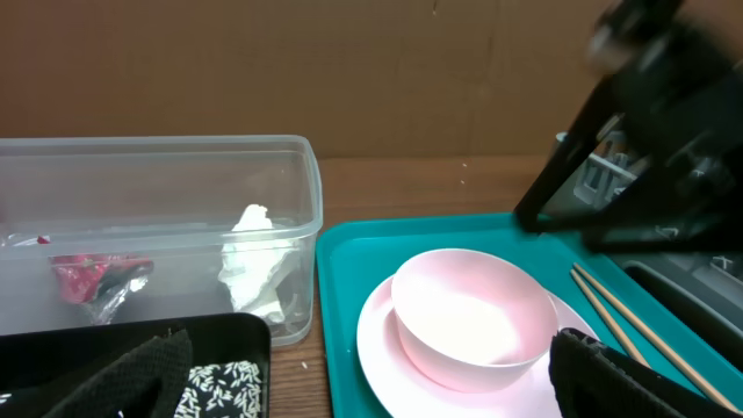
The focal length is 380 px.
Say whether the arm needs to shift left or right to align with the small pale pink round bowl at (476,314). Right.
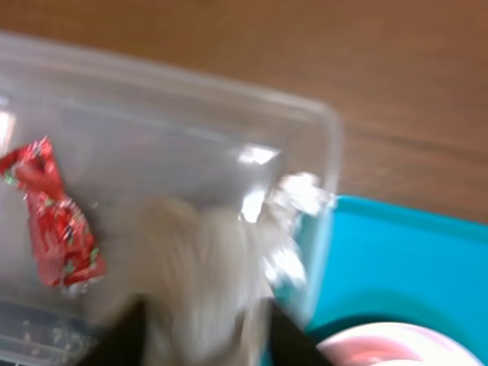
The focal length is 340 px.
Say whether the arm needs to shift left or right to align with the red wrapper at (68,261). Left.
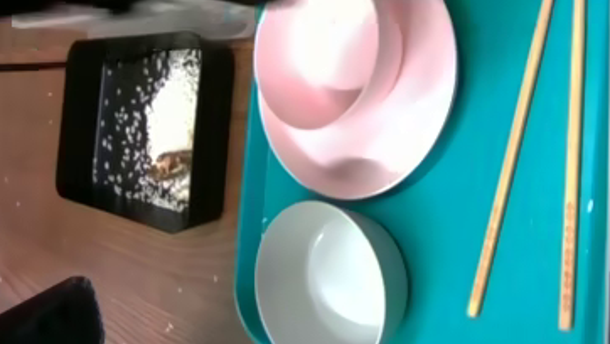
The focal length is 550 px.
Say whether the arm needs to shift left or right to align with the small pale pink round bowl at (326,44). Left.
